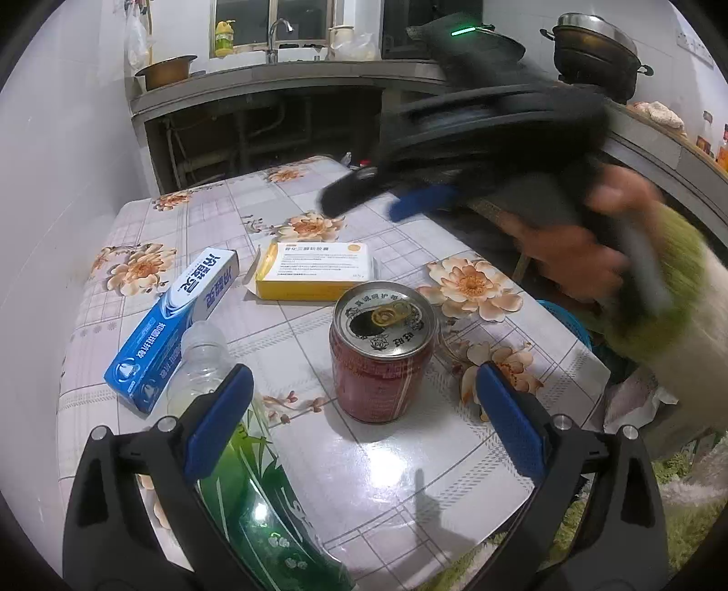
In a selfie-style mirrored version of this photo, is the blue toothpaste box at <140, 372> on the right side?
yes
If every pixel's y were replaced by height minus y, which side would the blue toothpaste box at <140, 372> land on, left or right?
left
